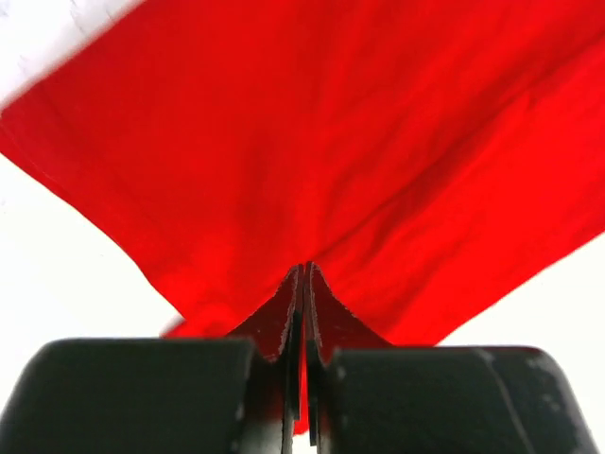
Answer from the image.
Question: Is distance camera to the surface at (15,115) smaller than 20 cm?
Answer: Yes

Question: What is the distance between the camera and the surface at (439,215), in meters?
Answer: Looking through the camera, the surface at (439,215) is about 0.197 m away.

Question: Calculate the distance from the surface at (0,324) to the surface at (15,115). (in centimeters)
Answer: The distance of the surface at (0,324) from the surface at (15,115) is about 10.0 cm.

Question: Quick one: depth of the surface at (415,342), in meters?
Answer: The surface at (415,342) appears at a camera distance of 0.217 m.

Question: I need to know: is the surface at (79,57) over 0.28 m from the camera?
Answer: No

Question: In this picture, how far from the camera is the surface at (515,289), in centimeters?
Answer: Looking through the camera, the surface at (515,289) is about 22.3 cm away.

